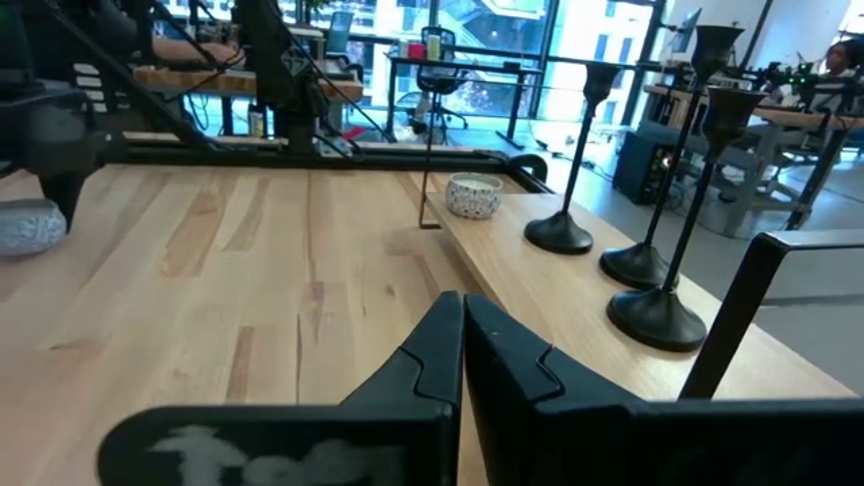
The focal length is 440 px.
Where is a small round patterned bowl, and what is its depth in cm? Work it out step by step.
Position in the image: (473, 188)
Edges: (447, 191), (499, 199)
Apparent span = sqrt((499 - 447)**2 + (199 - 191)**2) = 53 px
True span ~ 5.6 cm
Depth = focal length * true span / apparent span = 440 * 5.6 / 53 = 46.5 cm
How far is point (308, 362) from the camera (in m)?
0.319
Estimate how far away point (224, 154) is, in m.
0.684
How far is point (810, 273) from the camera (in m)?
2.970
